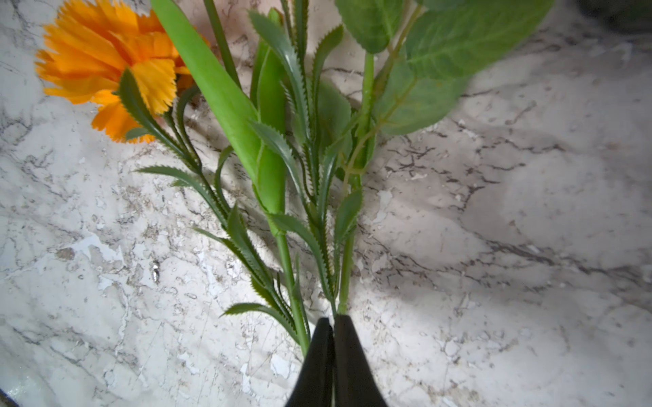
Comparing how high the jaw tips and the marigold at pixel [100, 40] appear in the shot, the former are lower.
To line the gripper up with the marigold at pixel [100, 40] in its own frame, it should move 98 mm left and 102 mm up.
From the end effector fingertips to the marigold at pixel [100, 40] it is 151 mm.
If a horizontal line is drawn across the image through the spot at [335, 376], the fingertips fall above it.
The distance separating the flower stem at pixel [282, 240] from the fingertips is 47 mm.
